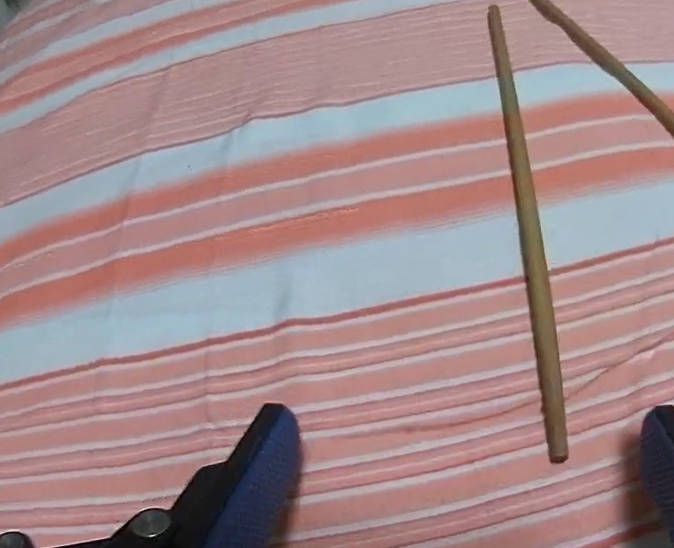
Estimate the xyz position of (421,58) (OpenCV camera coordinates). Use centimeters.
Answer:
(3.6, -10.0, 23.7)

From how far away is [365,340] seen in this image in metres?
0.149

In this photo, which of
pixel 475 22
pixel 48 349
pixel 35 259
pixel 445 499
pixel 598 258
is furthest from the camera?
pixel 475 22

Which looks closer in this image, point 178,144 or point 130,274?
point 130,274

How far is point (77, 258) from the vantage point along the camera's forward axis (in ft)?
0.654

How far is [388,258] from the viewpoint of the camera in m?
0.165

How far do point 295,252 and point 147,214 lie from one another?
2.77 inches

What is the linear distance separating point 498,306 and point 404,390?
0.117 ft

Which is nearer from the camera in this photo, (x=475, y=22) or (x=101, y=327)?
(x=101, y=327)

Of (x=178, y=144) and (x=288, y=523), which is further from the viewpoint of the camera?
(x=178, y=144)

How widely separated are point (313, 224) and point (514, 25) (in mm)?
156

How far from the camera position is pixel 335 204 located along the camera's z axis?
0.608ft

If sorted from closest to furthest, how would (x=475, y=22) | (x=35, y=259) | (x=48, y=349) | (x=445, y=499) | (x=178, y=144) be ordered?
(x=445, y=499)
(x=48, y=349)
(x=35, y=259)
(x=178, y=144)
(x=475, y=22)

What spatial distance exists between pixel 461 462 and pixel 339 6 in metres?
0.264

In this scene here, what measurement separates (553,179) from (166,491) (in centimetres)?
15.4

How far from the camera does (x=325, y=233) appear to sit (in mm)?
178

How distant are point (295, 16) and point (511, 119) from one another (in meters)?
0.162

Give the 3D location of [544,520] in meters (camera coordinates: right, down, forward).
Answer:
(0.044, 0.056, 0.107)

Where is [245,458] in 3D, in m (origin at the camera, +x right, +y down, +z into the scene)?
(-0.018, 0.033, 0.096)

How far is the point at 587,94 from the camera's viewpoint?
19.7 centimetres

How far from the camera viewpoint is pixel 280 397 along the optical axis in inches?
5.65

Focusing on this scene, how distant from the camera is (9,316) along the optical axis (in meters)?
0.189

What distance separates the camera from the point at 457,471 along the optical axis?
120 millimetres
